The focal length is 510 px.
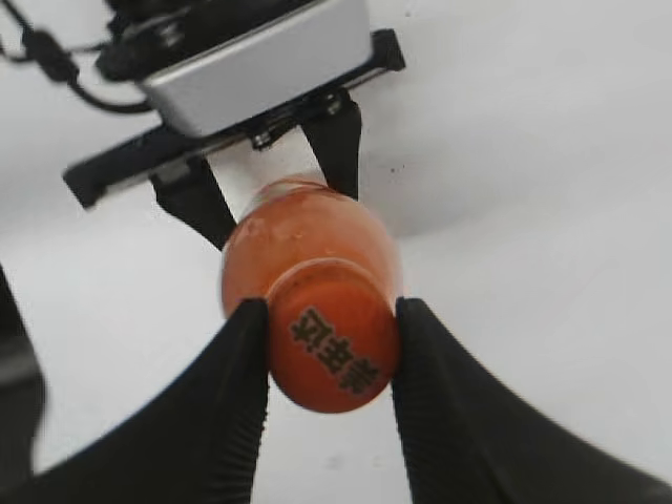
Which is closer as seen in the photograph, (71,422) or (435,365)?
(435,365)

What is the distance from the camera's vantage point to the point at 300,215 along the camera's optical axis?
0.156 m

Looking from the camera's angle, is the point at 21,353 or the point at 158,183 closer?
the point at 158,183

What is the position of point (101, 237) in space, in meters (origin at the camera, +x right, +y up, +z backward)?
(-0.154, -0.003, -0.337)

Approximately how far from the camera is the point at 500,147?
358 mm

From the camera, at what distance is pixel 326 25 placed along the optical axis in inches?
5.96

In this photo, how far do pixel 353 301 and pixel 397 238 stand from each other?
25.3 cm

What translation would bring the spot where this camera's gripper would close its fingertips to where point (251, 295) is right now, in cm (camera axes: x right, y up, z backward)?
(-2.2, 0.9, -1.8)

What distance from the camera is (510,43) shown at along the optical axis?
0.350 meters

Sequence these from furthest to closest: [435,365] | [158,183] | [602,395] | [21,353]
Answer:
[602,395]
[21,353]
[158,183]
[435,365]

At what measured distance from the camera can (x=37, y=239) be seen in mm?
332

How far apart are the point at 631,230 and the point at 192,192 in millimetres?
311

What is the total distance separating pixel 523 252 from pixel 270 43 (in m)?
0.276

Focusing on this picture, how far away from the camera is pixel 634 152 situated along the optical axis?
36.8 cm

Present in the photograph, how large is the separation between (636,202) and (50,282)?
0.405m

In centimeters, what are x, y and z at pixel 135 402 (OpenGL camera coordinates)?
(-13.7, -11.5, -35.1)

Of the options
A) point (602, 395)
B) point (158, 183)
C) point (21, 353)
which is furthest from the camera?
point (602, 395)

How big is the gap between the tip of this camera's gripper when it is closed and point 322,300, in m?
0.018

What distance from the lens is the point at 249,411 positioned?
0.308ft

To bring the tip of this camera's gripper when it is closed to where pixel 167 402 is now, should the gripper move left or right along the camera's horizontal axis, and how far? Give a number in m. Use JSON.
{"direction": "left", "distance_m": 0.025}

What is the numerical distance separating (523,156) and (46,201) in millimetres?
317

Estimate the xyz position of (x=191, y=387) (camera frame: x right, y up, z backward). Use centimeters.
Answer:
(-2.3, -2.5, -8.2)

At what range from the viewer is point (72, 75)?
0.770ft

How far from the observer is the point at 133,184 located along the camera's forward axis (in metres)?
0.234

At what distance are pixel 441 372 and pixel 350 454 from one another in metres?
0.317

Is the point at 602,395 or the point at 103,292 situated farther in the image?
the point at 602,395

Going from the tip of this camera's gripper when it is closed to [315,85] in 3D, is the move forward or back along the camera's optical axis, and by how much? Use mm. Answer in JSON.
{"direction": "forward", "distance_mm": 40}
